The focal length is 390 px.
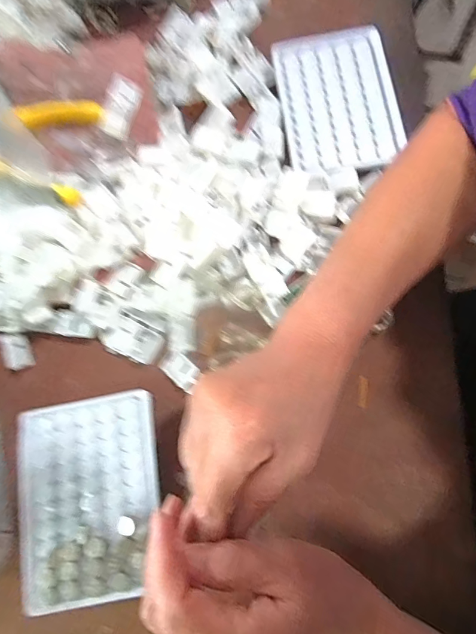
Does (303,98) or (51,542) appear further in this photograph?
(303,98)

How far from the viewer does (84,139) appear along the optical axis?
12.48 inches

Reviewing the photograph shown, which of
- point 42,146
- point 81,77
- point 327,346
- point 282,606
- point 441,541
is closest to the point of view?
point 282,606

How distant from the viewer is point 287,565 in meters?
0.193

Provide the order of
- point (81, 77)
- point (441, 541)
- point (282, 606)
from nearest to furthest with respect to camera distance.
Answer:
1. point (282, 606)
2. point (441, 541)
3. point (81, 77)

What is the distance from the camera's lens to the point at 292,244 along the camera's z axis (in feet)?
1.022

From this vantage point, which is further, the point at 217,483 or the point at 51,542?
the point at 51,542

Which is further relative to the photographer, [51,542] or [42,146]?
[42,146]

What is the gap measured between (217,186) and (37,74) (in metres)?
0.192

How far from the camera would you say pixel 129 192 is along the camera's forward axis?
30.3 centimetres

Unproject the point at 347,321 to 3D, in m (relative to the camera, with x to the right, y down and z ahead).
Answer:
(0.067, 0.003, 0.237)

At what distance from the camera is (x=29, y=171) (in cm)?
29.7

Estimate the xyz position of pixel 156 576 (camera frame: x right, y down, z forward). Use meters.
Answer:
(-0.036, 0.115, 0.181)

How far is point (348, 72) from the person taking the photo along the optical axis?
343 mm

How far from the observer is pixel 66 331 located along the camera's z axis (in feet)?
1.055

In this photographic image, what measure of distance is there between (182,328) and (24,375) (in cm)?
13.9

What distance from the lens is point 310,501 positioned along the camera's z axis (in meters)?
0.282

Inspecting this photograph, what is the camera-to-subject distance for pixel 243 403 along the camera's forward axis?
0.196 meters

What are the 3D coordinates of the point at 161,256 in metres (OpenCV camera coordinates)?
(-0.056, -0.046, 0.294)

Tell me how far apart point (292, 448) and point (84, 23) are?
1.547 feet

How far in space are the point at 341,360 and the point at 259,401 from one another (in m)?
0.060

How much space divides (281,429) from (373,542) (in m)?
0.141

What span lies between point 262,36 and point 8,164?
0.275 metres
